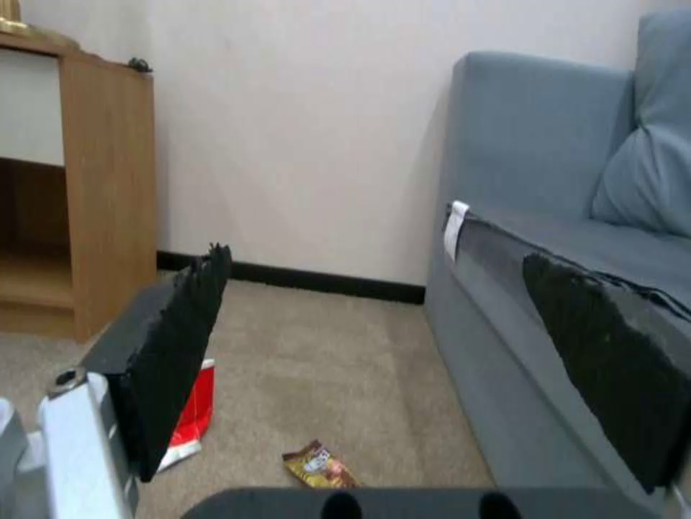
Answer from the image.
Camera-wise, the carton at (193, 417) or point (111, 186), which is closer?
the carton at (193, 417)
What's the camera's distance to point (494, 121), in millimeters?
about 896 millimeters
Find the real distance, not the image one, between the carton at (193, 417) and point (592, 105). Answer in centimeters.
about 104.9 centimeters
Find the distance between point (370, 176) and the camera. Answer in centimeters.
about 108.0 centimeters
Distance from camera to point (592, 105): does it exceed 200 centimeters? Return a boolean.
false
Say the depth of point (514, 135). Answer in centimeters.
about 89.3 centimeters
